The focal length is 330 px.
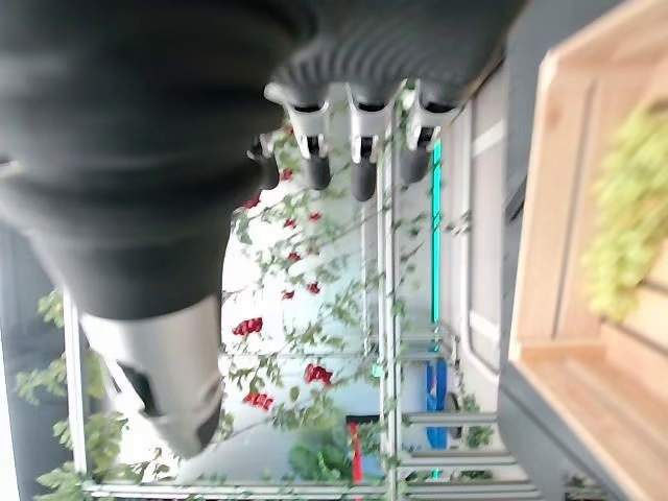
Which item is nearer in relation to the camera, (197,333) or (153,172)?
(153,172)

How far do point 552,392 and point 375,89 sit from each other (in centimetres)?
37.5

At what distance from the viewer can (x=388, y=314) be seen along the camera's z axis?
2.796ft

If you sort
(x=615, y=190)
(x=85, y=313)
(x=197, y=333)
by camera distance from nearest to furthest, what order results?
(x=85, y=313), (x=197, y=333), (x=615, y=190)

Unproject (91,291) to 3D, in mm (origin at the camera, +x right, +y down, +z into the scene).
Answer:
(-51, 6, 75)

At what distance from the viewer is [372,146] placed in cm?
15.9

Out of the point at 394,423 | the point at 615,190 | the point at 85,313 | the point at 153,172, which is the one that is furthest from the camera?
the point at 394,423

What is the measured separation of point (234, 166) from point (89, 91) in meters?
0.028

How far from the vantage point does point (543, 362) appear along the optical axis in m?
0.382

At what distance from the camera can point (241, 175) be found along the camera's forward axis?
7.5 cm

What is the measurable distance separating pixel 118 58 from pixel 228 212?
35 millimetres

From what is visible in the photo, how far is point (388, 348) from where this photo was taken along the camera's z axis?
85.8 centimetres

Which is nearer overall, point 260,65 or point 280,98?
point 260,65

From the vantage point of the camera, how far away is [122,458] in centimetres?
95.4

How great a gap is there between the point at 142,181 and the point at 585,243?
0.439 meters

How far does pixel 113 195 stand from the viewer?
0.061m

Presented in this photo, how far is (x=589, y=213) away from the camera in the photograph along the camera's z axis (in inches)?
13.74

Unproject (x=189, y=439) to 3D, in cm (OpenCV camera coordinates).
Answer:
(-5.2, 7.1, 13.6)

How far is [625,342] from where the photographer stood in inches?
13.97

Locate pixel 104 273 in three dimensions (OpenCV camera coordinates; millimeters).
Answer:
(-46, 1, 72)

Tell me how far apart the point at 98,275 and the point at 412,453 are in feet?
3.282
